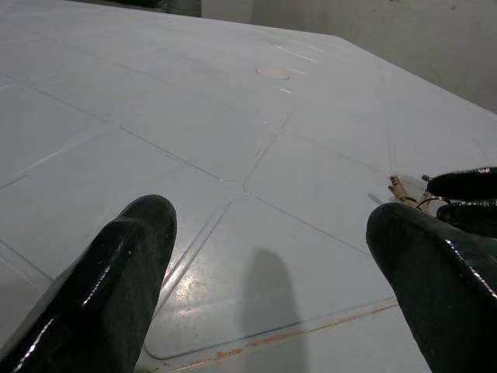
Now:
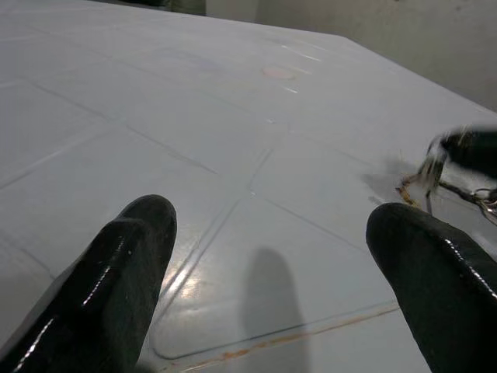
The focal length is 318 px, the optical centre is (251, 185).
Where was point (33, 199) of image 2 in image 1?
[28, 202]
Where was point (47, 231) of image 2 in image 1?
[42, 233]
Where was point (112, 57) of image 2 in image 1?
[108, 60]
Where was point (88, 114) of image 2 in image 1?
[83, 117]
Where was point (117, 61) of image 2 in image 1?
[112, 63]
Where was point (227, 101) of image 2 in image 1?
[223, 102]
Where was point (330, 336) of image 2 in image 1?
[324, 335]
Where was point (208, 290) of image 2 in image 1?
[202, 290]
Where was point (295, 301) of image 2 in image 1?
[289, 300]
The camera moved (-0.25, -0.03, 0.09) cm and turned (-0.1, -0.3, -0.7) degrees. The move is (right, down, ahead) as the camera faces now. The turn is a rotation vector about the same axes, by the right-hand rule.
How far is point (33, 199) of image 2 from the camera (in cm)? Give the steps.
In image 1: (28, 202)
Lens distortion: small
With the camera's turn undone = (28, 202) rotated by (0.1, 0.3, 0.7) degrees = (30, 199)
Disparity in x = 30 - 33 = -3 px, too small to triangulate
Estimated depth ≈ 15.8 cm
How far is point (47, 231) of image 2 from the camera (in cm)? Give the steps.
In image 1: (42, 233)
Lens distortion: small
With the camera's turn undone = (42, 233) rotated by (0.1, 0.3, 0.7) degrees = (44, 230)
Disparity in x = 44 - 47 = -3 px, too small to triangulate
Estimated depth ≈ 14.4 cm
